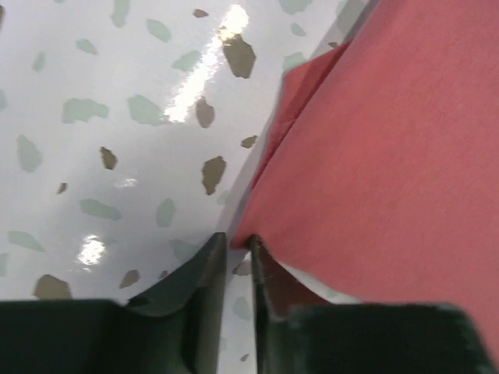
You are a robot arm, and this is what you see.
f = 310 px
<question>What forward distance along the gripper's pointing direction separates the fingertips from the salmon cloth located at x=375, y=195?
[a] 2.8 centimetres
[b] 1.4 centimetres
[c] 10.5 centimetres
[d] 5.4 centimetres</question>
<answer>[a] 2.8 centimetres</answer>
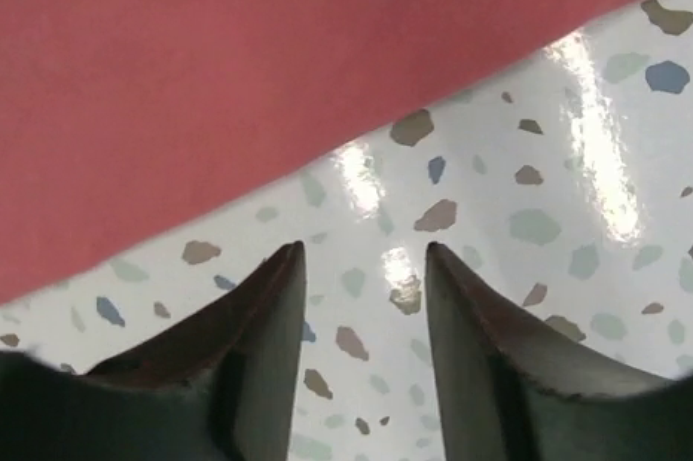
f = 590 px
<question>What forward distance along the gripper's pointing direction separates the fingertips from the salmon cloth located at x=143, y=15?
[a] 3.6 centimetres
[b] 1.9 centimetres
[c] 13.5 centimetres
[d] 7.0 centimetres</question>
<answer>[c] 13.5 centimetres</answer>
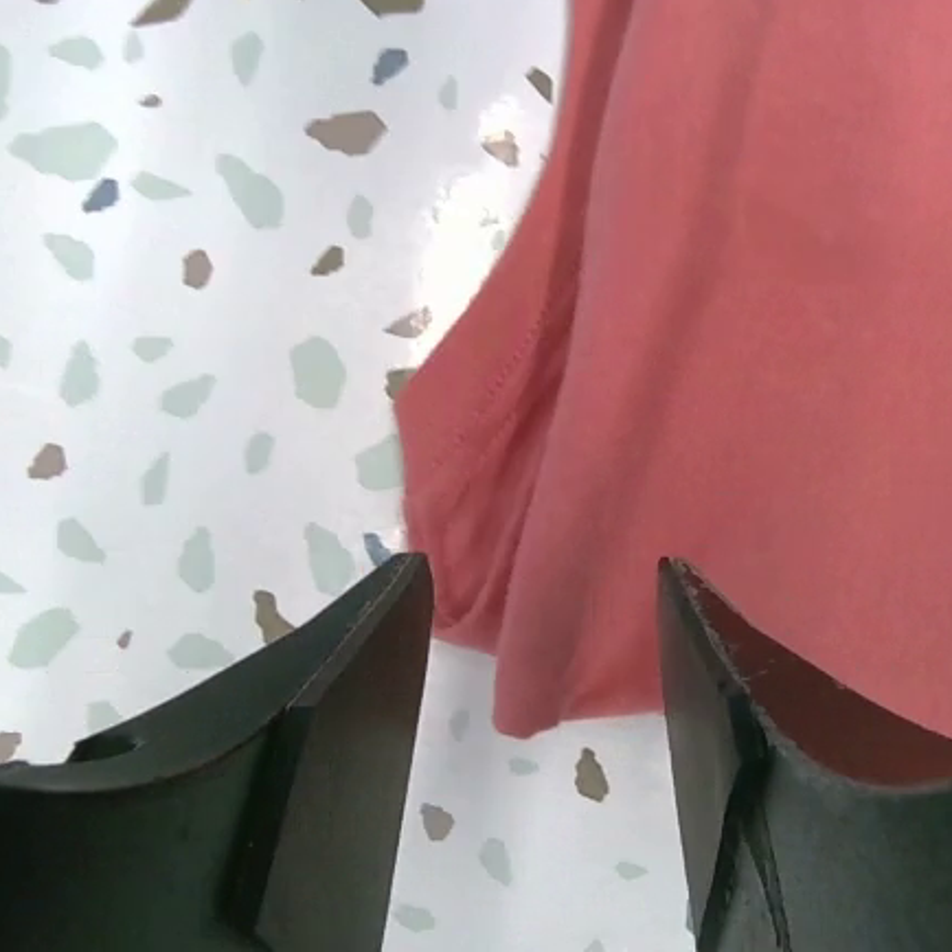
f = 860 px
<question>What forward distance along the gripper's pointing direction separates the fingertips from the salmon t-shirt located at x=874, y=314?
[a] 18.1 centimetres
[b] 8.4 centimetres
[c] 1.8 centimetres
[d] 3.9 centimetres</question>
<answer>[b] 8.4 centimetres</answer>
